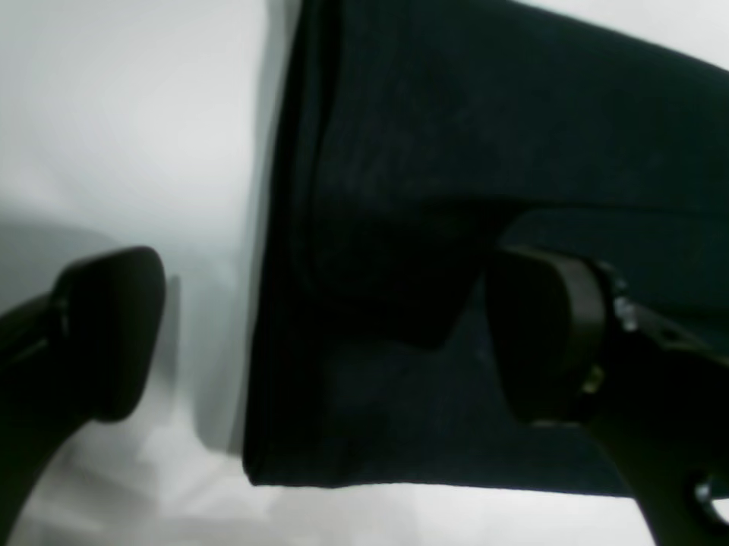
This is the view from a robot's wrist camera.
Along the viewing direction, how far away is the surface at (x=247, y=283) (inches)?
approximately 5.4 in
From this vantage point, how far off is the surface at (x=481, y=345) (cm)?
approximately 14.7 cm
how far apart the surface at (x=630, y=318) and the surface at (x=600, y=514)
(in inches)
approximately 5.4 in
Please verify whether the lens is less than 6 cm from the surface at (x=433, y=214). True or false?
false
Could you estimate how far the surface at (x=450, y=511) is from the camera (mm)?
approximately 149 mm
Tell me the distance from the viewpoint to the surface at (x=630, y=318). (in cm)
approximately 6.9 cm
